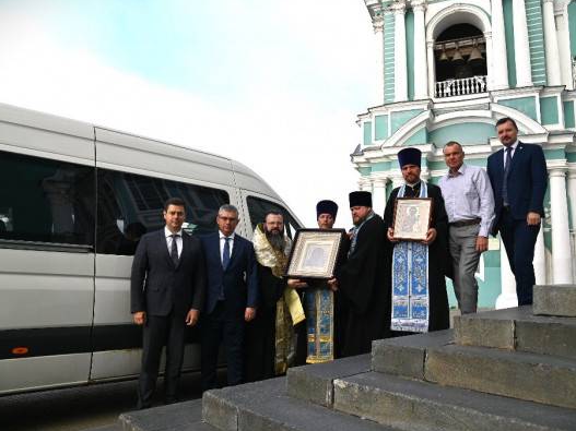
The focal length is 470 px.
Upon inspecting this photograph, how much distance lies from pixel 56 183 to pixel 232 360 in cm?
217

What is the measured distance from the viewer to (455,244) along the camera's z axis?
4.40m

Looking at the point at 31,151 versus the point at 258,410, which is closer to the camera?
the point at 258,410

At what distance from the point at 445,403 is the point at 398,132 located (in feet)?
45.1

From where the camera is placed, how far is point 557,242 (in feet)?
44.0

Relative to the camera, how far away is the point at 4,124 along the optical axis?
3.64 meters

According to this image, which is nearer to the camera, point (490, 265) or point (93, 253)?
point (93, 253)

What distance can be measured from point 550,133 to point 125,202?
44.3ft

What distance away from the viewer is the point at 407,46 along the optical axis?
1661cm

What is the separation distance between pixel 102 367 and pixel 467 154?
1321 centimetres

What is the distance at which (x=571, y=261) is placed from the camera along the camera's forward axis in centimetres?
1326

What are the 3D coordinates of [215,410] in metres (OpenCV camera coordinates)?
(-0.45, 1.23, 2.96)

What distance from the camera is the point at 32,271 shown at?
11.6ft

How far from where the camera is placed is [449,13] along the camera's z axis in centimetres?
1627

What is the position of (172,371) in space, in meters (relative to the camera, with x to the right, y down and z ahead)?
(-0.99, 1.33, 4.01)

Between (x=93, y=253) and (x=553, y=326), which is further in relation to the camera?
(x=93, y=253)

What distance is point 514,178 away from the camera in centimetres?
427

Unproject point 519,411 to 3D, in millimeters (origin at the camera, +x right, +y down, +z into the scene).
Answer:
(1076, 914, 2136)

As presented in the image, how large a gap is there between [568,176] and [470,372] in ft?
46.1

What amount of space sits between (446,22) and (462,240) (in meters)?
14.9

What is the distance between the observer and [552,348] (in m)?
2.64

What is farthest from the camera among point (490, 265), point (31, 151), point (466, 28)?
point (466, 28)

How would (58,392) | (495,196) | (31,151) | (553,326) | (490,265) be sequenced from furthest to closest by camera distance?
(490,265), (58,392), (495,196), (31,151), (553,326)
